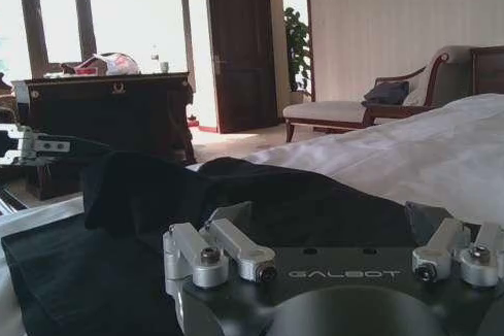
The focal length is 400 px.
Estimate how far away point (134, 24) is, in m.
5.39
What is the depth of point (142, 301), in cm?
31.8
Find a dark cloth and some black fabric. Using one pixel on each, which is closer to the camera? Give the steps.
Dark cloth: pixel (96, 305), depth ≈ 31.8 cm
Black fabric: pixel (388, 94), depth ≈ 364.5 cm
Compare the depths: 31.8 < 364.5
Answer: dark cloth
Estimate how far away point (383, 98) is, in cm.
360.6
